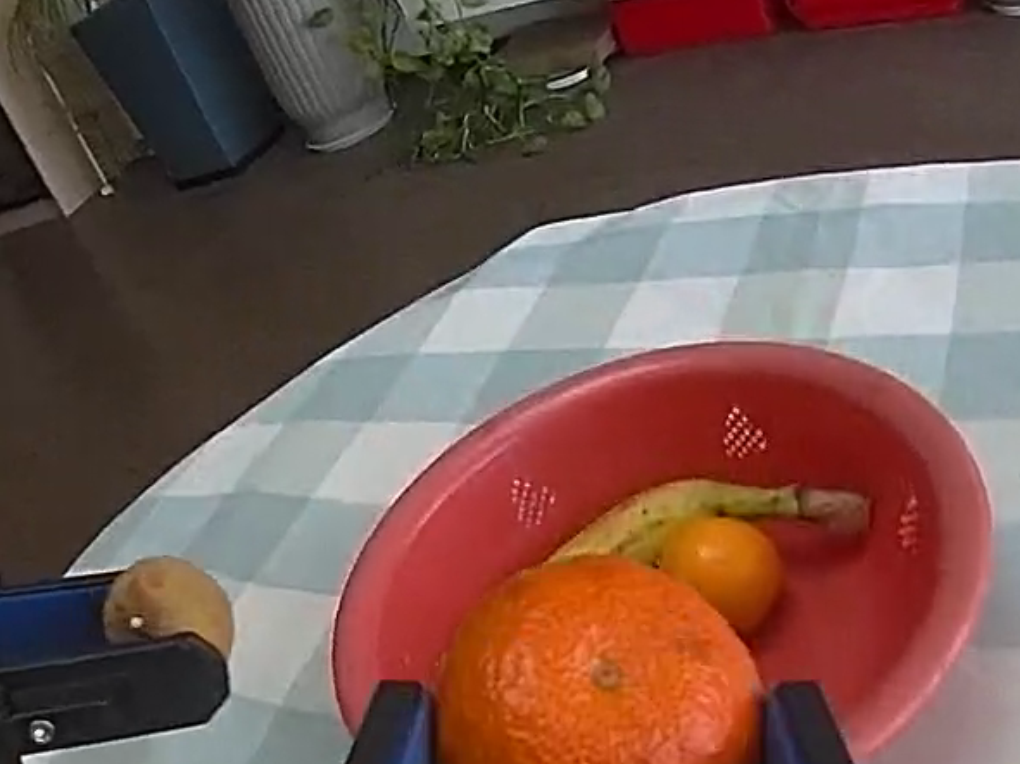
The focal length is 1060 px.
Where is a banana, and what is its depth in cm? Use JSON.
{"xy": [634, 525], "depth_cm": 35.2}
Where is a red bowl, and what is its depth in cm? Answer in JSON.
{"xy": [872, 618], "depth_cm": 32.0}
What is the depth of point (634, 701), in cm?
11.0
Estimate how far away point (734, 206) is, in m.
0.56
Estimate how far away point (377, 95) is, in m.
2.34
